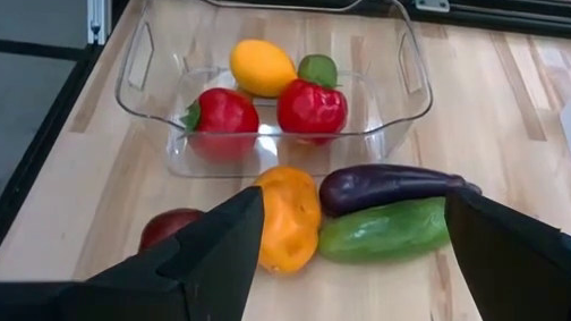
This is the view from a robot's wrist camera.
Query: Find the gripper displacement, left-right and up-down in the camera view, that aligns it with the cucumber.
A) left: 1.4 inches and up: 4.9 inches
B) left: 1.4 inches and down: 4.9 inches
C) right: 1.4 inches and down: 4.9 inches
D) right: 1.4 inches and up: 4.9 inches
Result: C
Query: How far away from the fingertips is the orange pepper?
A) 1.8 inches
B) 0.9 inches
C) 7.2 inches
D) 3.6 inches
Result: C
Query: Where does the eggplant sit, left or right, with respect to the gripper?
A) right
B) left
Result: A
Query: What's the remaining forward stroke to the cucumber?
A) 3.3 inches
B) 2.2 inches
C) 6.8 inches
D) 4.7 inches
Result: C
